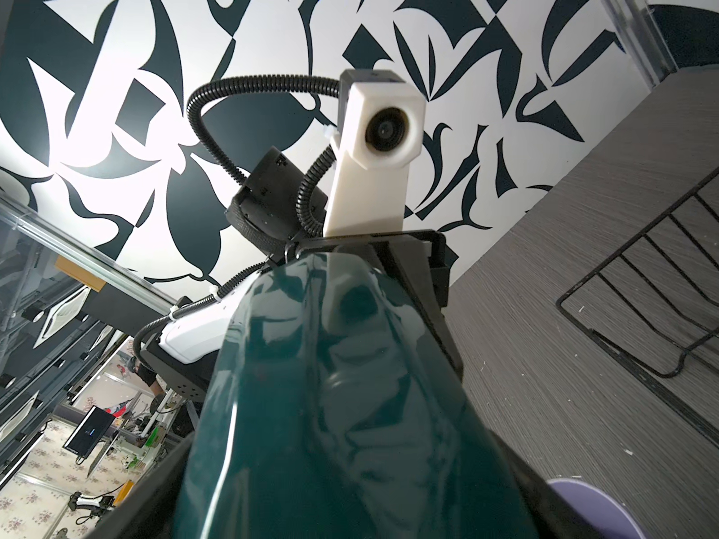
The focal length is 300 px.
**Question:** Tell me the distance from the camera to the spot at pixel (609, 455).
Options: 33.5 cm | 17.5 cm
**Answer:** 33.5 cm

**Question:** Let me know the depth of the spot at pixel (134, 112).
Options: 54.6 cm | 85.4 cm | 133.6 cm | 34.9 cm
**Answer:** 54.6 cm

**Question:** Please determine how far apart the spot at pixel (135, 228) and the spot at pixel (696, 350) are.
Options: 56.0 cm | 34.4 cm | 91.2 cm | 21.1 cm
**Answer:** 91.2 cm

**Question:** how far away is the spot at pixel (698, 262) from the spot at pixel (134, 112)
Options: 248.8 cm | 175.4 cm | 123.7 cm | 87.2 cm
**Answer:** 87.2 cm

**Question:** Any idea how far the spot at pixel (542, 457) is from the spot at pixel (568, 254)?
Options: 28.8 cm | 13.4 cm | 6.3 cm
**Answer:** 28.8 cm

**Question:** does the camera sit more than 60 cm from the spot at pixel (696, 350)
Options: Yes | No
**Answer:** No

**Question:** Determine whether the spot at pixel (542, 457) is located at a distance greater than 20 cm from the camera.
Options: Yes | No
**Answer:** Yes

